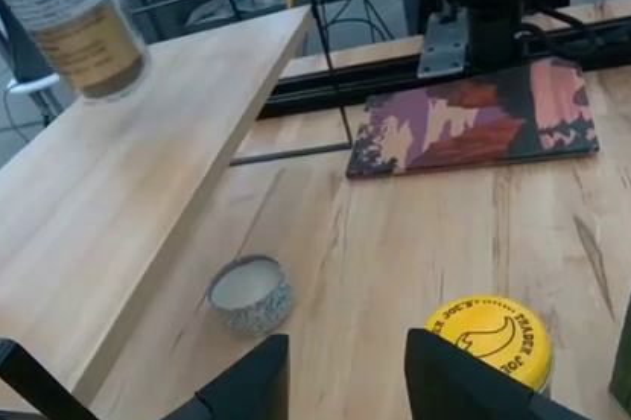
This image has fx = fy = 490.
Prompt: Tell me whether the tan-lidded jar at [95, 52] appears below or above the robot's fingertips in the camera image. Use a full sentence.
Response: The tan-lidded jar at [95, 52] appears above the robot's fingertips in the camera image.

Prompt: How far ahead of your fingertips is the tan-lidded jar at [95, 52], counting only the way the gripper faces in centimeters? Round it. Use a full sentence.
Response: The forward distance from the fingertips along the approach axis to the tan-lidded jar at [95, 52] is 21 cm.

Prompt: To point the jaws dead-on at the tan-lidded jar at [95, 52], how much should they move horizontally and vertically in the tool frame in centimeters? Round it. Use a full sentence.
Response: Aiming the tool tip at the tan-lidded jar at [95, 52] without moving forward requires 13 cm left and 8 cm up.

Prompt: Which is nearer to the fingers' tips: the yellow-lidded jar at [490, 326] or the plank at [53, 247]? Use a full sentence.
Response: Between the yellow-lidded jar at [490, 326] and the plank at [53, 247], the end effector is closest to the yellow-lidded jar.

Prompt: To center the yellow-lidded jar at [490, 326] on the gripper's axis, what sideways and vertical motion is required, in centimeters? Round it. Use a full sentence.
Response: The sideways and vertical offset from the gripper's axis to the yellow-lidded jar at [490, 326] is 6 cm right and 3 cm down.

